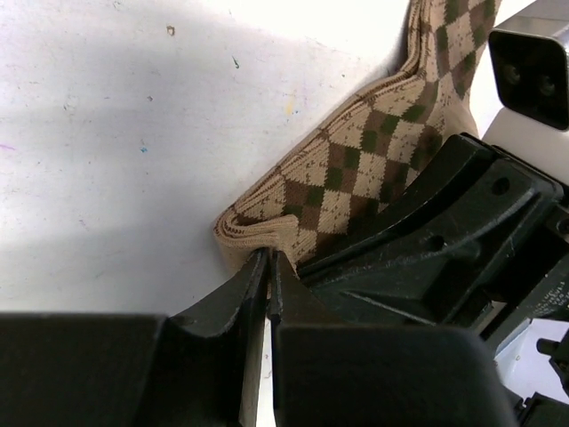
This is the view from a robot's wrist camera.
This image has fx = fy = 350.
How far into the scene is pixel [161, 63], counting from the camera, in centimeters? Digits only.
11.5

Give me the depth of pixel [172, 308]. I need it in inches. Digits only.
5.8

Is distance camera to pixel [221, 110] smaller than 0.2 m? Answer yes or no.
yes

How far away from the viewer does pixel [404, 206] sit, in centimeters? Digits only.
16.5

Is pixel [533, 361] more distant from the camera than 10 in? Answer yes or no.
yes

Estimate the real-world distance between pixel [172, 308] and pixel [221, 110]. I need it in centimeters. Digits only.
8.5

